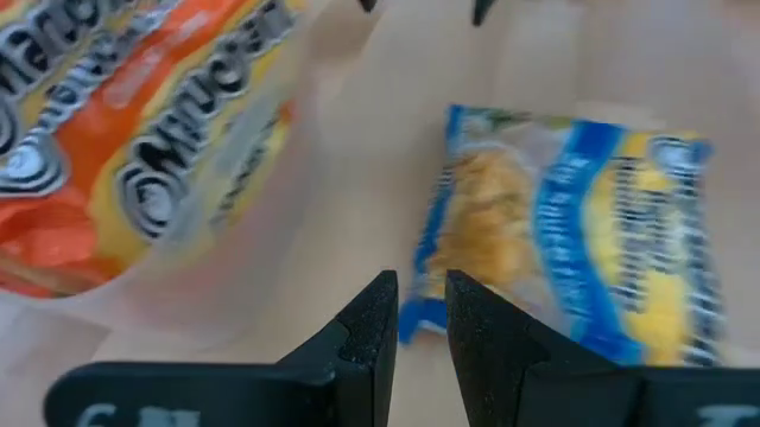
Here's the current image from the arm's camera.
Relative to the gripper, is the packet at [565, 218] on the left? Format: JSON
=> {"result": false}
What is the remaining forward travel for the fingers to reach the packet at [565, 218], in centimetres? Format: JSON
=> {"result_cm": 4.1}
